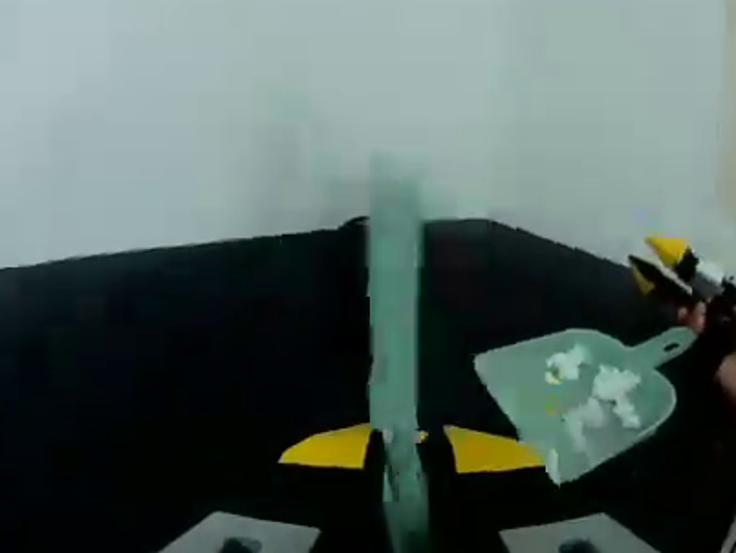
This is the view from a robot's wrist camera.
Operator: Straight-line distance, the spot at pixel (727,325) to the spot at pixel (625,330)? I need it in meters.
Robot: Around 0.131 m
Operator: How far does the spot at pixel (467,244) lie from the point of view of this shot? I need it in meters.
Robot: Around 0.654 m
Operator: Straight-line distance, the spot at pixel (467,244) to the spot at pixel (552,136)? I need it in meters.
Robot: Around 0.316 m
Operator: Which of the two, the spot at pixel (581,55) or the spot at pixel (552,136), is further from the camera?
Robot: The spot at pixel (552,136)
